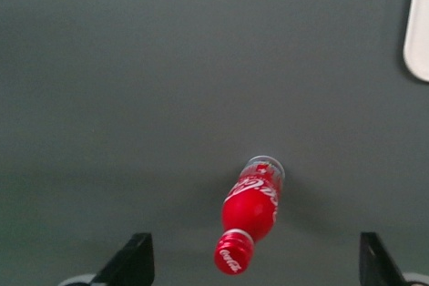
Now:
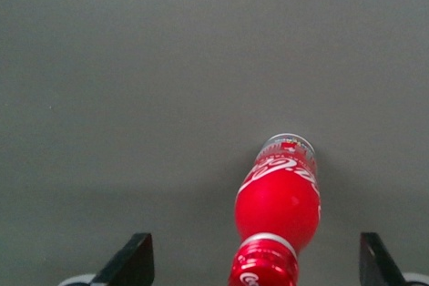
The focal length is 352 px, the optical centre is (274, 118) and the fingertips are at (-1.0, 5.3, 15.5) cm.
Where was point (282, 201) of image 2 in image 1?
[250, 210]
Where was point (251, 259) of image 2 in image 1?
[227, 242]
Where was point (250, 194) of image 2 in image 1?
[231, 204]
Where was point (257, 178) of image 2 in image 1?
[236, 193]
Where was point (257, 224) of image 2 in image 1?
[233, 223]
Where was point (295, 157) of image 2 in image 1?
[264, 177]
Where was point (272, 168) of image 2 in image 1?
[246, 187]
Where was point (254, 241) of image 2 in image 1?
[230, 233]
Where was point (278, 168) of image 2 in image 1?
[249, 187]
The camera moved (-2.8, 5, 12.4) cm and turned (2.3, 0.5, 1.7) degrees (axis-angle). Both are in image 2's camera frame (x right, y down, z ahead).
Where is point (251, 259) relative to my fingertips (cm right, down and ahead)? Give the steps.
Match in image 1: (227, 242)
Lens distortion: small, but the shift is too small to rely on once the turn is undone
Estimated depth ≈ 15.5 cm
Right of the camera = (x − centre x) × depth / focal length = (251 − 274) × 15.5 / 352 = -1.0 cm
Down from the camera = (y − centre y) × depth / focal length = (259 − 118) × 15.5 / 352 = 6.2 cm
Offset = (right, down, depth) − fingertips = (-1.0, 6.2, 15.5) − (-1.0, 5.3, 15.5) = (0.0, 0.9, 0.0) cm
Between the fingers? yes
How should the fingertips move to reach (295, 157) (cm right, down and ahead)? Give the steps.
Match in image 1: (264, 177)
Lens distortion: small
Without the rotation = (264, 177) rotated by (-2.3, -0.5, -1.7) degrees = (263, 192)
Parallax in y = 192 − 157 = 35 px
Pixels from centre = 192 − 118 = 74 px
Depth = (focal length × move down − pixels from centre × move ahead) / parallax = (352 × 5 − 74 × 12.4) / 35 = (1760 − 917.6) / 35 = 842.4 / 35 = 24.1 cm
Right of the camera = (x − centre x) × depth / focal length = (295 − 274) × 24.1 / 352 = 1.4 cm
Down from the camera = (y − centre y) × depth / focal length = (157 − 118) × 24.1 / 352 = 2.7 cm
Offset = (right, down, depth) − fingertips = (1.4, 2.7, 24.1) − (-1.0, 5.3, 15.5) = (2.4, -2.6, 8.6) cm
Between the fingers? no
